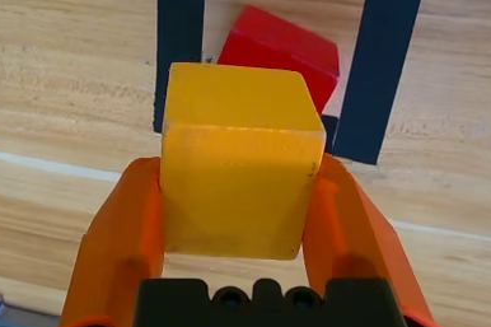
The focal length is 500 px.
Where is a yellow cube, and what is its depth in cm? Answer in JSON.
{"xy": [238, 162], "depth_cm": 12.1}
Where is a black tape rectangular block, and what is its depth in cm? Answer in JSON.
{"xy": [182, 6], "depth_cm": 20.4}
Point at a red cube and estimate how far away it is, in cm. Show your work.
Pixel: (280, 52)
Endpoints: (230, 29), (338, 84)
Apparent size = √((338 − 230)² + (84 − 29)²) = 121 px
Real size ≈ 4.0 cm
Depth = focal length × real size / apparent size = 500 × 4.0 / 121 = 16.5 cm
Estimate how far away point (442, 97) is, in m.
0.200
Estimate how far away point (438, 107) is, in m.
0.202
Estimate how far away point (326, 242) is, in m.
0.111
